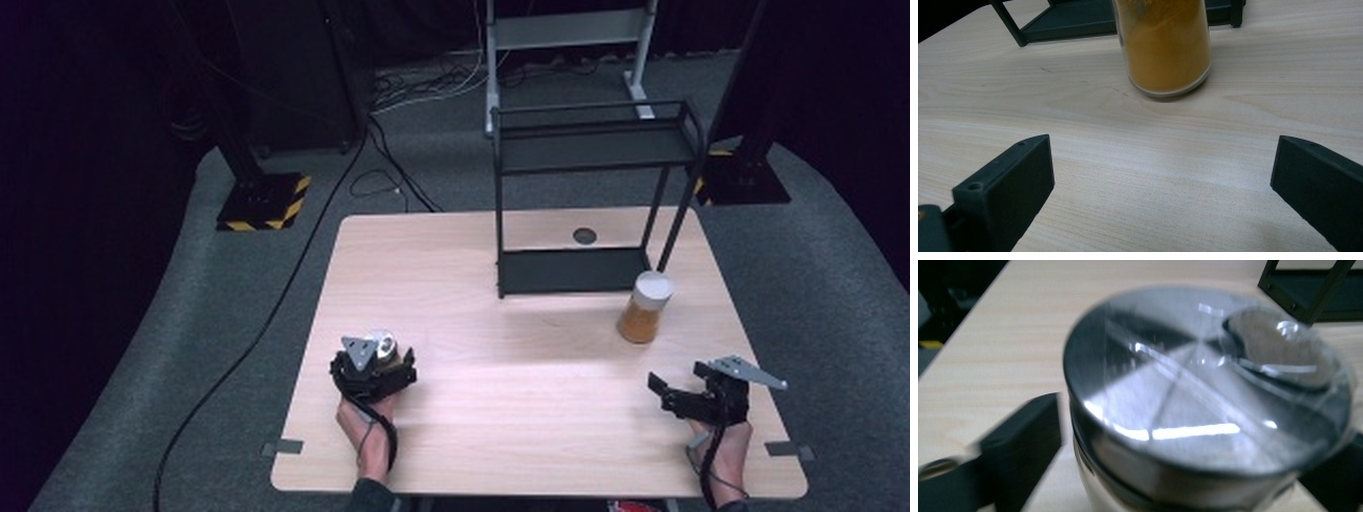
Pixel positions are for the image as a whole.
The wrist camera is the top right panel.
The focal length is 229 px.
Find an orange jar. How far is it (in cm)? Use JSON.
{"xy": [1164, 47], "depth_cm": 21.8}
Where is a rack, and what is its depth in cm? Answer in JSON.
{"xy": [1070, 21], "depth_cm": 43.0}
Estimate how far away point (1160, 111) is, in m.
0.249
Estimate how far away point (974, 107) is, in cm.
34.4
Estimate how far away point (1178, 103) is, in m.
0.250
